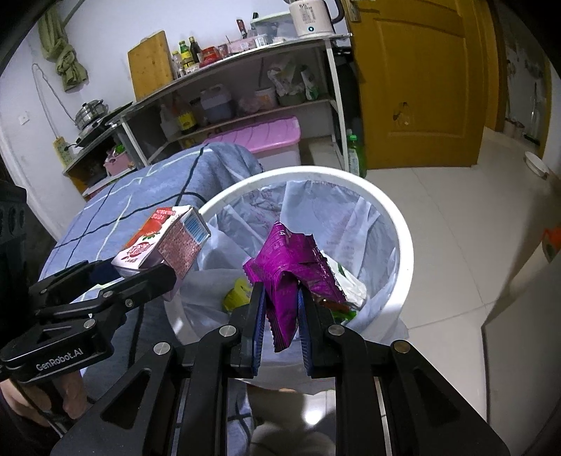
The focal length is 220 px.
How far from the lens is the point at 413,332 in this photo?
1.704 ft

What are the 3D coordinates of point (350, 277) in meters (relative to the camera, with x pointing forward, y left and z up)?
(0.260, -0.090, -0.052)

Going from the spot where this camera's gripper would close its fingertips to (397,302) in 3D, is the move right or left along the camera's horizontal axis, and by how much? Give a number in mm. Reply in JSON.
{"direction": "right", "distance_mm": 81}

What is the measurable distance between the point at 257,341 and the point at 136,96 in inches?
62.25

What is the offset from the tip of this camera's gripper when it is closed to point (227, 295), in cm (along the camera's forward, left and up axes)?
(12.3, 6.5, -3.6)

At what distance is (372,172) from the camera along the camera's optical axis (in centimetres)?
105.7

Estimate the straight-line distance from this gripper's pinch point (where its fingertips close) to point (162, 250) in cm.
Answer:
8.8

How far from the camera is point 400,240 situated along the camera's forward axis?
0.531ft

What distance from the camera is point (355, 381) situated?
0.05 meters

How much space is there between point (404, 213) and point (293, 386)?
92.0 cm

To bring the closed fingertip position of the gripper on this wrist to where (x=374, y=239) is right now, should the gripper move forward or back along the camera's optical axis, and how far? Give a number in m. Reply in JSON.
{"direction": "forward", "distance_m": 0.096}

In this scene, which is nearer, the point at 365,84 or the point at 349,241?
the point at 349,241

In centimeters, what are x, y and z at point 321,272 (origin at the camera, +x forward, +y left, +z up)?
(12.2, -2.5, -2.1)

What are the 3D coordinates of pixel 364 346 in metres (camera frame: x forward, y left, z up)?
(0.067, -0.031, -0.041)

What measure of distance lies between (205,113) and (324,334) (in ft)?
4.21

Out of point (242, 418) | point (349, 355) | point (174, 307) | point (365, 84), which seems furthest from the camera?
point (365, 84)

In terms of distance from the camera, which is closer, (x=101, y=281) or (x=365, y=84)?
(x=101, y=281)

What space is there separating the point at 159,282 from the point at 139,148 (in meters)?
1.13

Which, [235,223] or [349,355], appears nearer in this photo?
[349,355]

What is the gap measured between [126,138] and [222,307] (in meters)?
1.10

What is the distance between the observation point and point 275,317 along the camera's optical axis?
0.11 metres

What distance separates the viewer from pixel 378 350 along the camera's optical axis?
6.9 centimetres

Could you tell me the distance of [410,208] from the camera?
33.03 inches

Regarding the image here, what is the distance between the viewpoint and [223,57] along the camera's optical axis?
82.9cm

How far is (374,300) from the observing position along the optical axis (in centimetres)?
16.9

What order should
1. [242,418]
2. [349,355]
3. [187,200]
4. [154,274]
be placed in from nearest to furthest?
[349,355]
[154,274]
[242,418]
[187,200]

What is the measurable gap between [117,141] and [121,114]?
0.643ft
